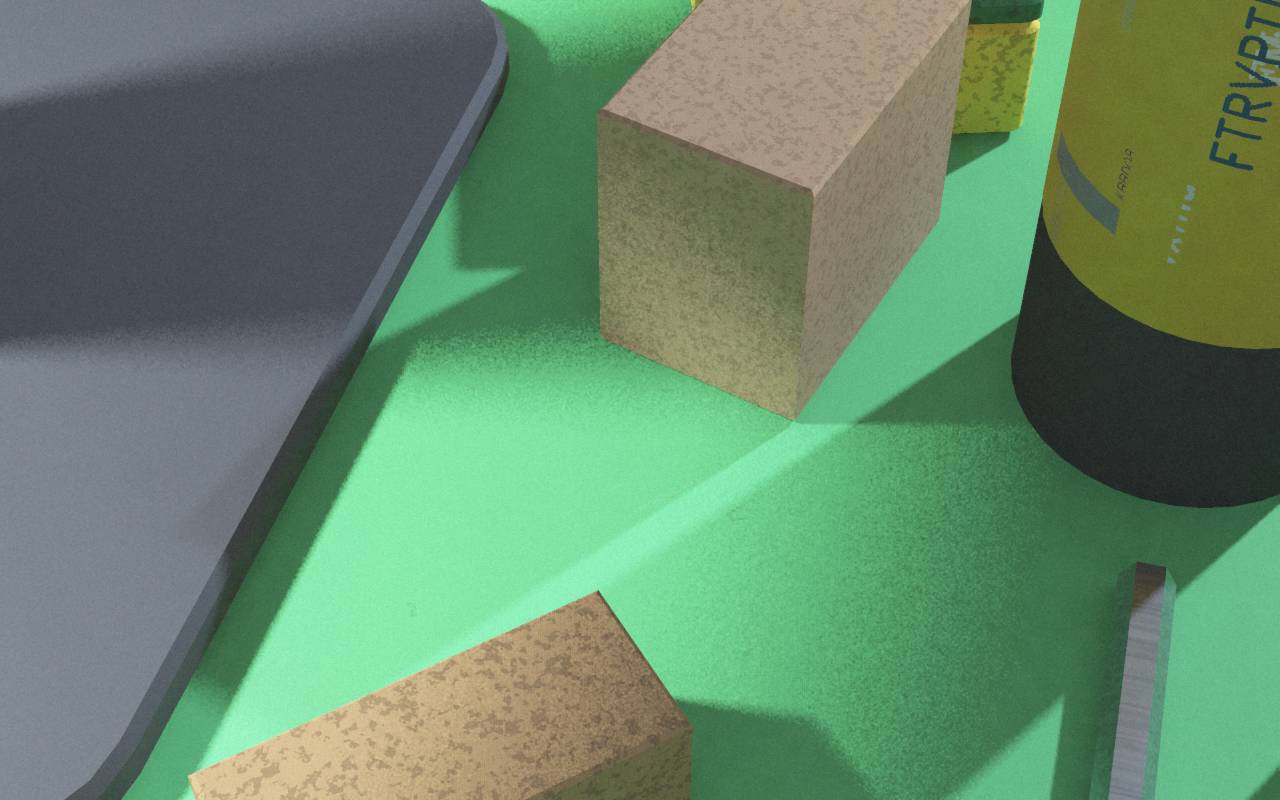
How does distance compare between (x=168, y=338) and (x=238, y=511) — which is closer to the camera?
(x=238, y=511)

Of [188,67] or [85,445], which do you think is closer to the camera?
[85,445]

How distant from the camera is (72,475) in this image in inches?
13.77

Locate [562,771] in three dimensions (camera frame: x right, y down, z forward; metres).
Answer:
(-0.011, 0.052, 0.292)

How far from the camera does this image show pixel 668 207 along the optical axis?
35.0cm

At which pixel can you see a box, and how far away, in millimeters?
(773, 184), 333 millimeters

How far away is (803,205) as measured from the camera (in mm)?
333

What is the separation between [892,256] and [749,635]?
0.277 feet

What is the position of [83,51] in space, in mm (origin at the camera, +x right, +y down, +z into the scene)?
(-114, -71, 425)

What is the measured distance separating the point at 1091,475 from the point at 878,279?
54 mm

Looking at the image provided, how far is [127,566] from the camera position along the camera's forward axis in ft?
1.105

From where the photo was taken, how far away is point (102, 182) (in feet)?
1.308

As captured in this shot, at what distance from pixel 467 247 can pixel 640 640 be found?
98 mm

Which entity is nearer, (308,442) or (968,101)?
(308,442)

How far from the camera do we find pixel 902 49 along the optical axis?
13.96 inches

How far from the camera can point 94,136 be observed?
16.05 inches

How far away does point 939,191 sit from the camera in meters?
0.397

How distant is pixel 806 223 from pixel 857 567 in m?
0.059
